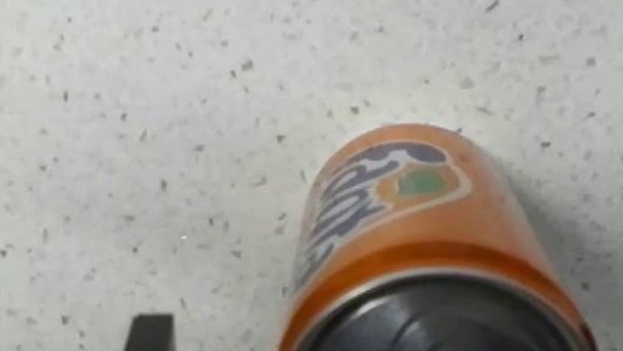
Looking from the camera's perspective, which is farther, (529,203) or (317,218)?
(529,203)

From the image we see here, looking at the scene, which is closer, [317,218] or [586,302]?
[317,218]

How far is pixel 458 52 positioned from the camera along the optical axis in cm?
23.5

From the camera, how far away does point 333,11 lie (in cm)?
23.4

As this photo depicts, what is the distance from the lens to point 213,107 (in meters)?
0.242

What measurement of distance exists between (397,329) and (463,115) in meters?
0.106

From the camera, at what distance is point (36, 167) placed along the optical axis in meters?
0.248

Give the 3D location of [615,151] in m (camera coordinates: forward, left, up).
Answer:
(0.240, -0.079, 0.006)

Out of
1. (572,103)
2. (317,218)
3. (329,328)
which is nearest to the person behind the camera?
(329,328)

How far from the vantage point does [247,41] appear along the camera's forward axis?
0.237 m

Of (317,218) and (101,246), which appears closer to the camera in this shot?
(317,218)

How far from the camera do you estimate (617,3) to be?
0.231 meters

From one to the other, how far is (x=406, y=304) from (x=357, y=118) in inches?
4.05

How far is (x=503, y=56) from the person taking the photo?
235 millimetres

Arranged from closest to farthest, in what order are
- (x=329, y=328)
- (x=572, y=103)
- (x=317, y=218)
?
(x=329, y=328) → (x=317, y=218) → (x=572, y=103)

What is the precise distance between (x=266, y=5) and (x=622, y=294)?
126 mm

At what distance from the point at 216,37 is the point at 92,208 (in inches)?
2.38

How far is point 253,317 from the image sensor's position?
0.843ft

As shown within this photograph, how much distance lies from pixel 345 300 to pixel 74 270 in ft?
0.439

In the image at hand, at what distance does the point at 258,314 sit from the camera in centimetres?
25.7

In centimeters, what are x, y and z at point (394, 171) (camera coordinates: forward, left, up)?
(19.3, -1.8, 0.1)

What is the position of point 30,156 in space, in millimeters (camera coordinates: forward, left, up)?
(247, 80, 5)

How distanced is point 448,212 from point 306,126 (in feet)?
0.275
